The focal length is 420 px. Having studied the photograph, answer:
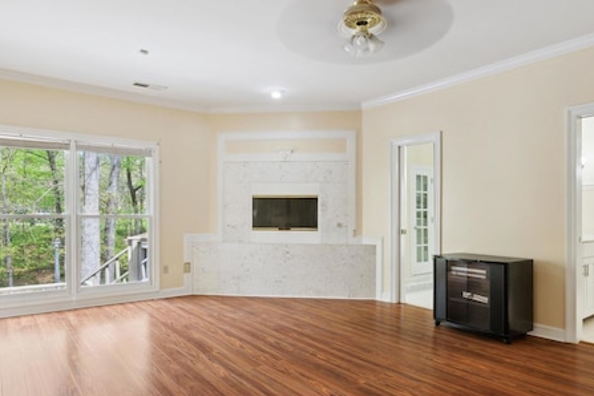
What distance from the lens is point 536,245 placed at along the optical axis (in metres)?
3.91

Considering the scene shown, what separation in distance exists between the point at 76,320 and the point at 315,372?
2981 millimetres

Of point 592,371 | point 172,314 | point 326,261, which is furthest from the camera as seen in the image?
point 326,261

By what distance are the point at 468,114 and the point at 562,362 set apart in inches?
103

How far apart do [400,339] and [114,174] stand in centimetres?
410

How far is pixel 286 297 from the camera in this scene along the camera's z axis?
577 centimetres

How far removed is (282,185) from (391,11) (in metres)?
3.19

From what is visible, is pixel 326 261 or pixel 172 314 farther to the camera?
pixel 326 261

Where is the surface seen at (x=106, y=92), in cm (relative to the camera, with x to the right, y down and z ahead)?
(-240, -133, 540)

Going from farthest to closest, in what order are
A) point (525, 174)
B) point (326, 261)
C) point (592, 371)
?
point (326, 261) > point (525, 174) > point (592, 371)

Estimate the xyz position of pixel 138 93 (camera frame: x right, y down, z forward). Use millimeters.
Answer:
(-2072, -1367, 5583)

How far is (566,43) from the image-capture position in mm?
3662

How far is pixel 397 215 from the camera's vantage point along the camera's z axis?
17.6 ft

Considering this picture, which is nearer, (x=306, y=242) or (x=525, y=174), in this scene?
(x=525, y=174)

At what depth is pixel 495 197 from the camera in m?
4.27

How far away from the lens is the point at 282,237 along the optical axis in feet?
19.3

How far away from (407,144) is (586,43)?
214cm

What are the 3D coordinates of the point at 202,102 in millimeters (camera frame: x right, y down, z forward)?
(-1331, -1343, 5985)

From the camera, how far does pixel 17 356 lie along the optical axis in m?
3.44

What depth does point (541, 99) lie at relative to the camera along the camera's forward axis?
3.91 metres

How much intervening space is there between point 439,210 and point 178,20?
335 centimetres

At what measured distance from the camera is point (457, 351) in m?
3.46

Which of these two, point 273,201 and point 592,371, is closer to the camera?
point 592,371
